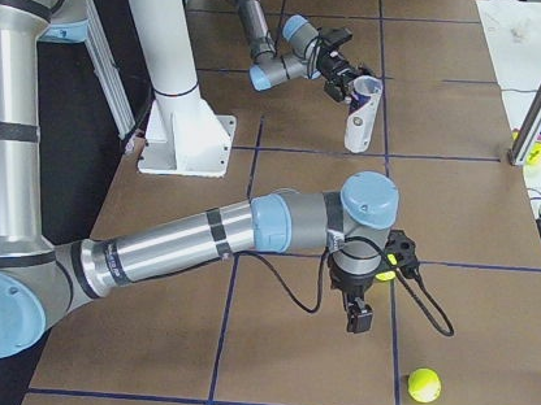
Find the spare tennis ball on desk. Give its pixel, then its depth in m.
(537, 152), 1.549 m
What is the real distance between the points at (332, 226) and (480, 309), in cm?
68.3
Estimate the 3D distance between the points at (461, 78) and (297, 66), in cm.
64.6
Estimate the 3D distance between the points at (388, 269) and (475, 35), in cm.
154.8
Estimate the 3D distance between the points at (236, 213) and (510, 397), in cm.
72.0
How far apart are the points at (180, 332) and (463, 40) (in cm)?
154.4
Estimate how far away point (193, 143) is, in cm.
141.6
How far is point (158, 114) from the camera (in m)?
1.389
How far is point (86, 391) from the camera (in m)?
1.034
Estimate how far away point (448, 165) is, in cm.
143.7
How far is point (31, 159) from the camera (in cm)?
59.0
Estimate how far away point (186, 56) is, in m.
1.208
